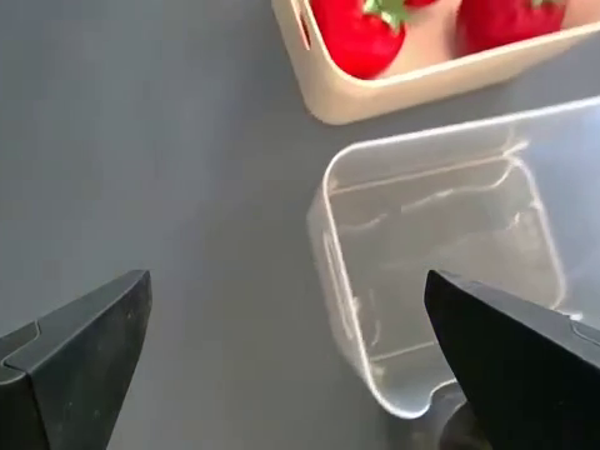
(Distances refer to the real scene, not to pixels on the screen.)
Operator: Please estimate how far point 288,53 lies from point 221,383. Roughly is fine.
Robot: About 24 cm.
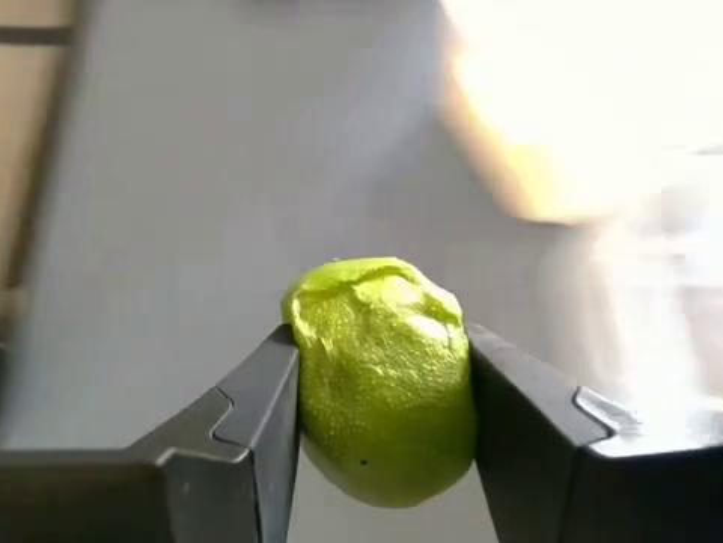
Operator: Please estimate how far point 698,186 lies from point 585,317. Roughly is fine.
Robot: About 13 cm.
